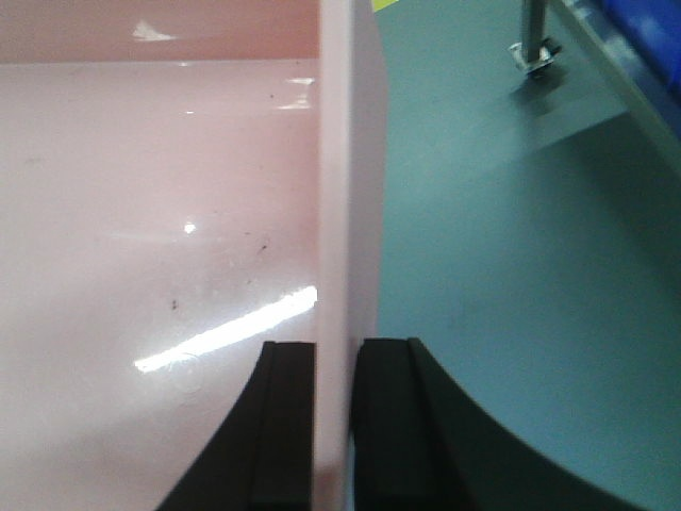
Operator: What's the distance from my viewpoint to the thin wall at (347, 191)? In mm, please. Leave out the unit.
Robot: 108
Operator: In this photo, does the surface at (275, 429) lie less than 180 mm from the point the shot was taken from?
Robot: yep
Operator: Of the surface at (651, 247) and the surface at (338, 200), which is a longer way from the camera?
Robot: surface at (651, 247)
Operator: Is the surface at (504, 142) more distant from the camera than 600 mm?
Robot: yep
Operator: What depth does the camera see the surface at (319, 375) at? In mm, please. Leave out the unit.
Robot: 92
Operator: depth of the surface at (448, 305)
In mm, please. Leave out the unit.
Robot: 1184
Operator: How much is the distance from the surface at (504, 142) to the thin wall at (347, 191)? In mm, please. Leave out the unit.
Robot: 1301
